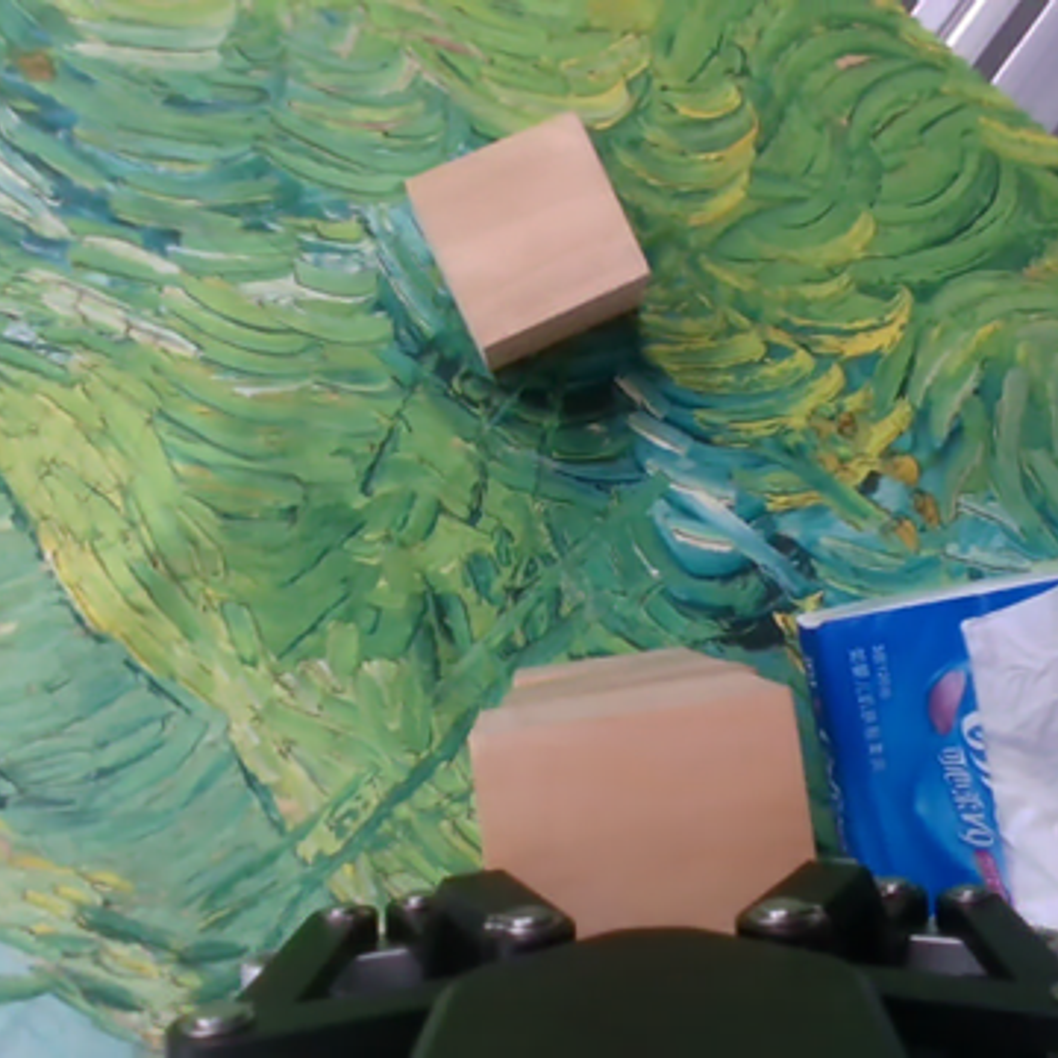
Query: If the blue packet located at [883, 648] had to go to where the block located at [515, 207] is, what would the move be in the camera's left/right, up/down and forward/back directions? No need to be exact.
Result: Left 5 in, then up 6 in, then back 1 in.
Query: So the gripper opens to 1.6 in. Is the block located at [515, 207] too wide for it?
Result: Yes.
